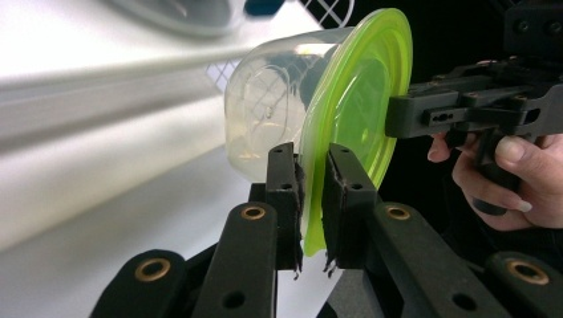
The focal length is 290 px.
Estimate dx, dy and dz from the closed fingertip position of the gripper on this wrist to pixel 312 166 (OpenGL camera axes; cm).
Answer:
(0.1, 0.4, 1.2)

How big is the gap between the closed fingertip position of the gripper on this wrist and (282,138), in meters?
0.06

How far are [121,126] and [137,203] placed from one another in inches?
3.63

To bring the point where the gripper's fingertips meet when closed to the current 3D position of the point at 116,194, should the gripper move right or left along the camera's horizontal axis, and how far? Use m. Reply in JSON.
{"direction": "left", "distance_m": 0.177}

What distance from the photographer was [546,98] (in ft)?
0.49

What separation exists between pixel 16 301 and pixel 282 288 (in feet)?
0.82

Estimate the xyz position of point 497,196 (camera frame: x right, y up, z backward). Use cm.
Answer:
(15.5, -2.7, -20.4)

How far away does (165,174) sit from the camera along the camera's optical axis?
33.5 cm

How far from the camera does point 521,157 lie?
0.17 metres

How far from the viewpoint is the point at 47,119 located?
28.7cm

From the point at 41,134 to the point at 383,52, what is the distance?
12.42 inches

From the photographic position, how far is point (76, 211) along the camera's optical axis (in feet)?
0.86

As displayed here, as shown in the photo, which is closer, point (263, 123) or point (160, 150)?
point (263, 123)

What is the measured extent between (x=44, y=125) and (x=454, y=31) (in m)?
1.09

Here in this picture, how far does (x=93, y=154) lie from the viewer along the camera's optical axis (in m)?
0.30

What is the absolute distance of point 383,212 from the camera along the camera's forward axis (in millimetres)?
71

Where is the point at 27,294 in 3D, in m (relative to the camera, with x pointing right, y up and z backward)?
(-0.200, -0.108, -0.226)

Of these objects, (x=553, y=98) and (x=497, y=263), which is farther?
(x=553, y=98)

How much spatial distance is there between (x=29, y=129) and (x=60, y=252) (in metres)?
0.12

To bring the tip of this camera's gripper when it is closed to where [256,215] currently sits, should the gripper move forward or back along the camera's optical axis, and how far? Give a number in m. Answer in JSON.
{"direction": "back", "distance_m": 0.042}

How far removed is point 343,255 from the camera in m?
0.08

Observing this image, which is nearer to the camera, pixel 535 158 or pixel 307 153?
pixel 307 153

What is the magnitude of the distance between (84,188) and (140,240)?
73 millimetres

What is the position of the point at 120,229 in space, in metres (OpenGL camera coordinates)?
(-0.161, -0.072, -0.287)

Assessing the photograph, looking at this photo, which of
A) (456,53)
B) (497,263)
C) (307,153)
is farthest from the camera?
(456,53)

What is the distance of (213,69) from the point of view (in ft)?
1.57

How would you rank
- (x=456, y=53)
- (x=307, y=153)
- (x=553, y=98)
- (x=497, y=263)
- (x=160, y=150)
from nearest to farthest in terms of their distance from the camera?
(x=497, y=263), (x=307, y=153), (x=553, y=98), (x=160, y=150), (x=456, y=53)
